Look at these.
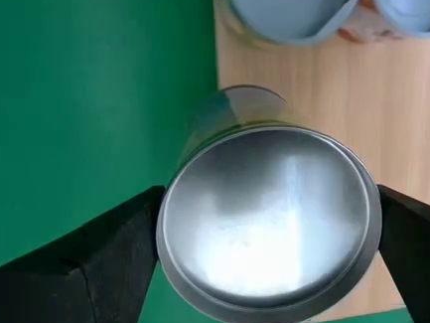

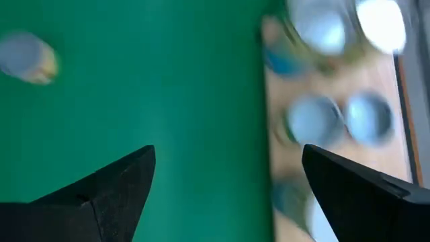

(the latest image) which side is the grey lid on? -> left
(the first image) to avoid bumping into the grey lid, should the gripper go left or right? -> left
